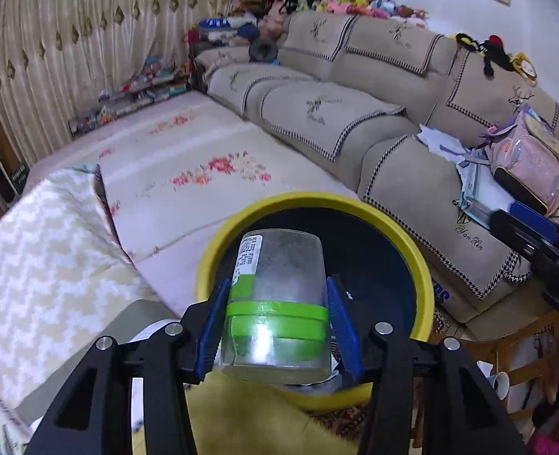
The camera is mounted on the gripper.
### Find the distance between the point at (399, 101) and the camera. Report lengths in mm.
about 1067 millimeters

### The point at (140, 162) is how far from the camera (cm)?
about 114.0 centimeters

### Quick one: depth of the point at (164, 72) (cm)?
about 179.4 centimeters

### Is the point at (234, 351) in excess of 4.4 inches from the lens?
no

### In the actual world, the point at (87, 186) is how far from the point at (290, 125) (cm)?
about 99.5 centimeters

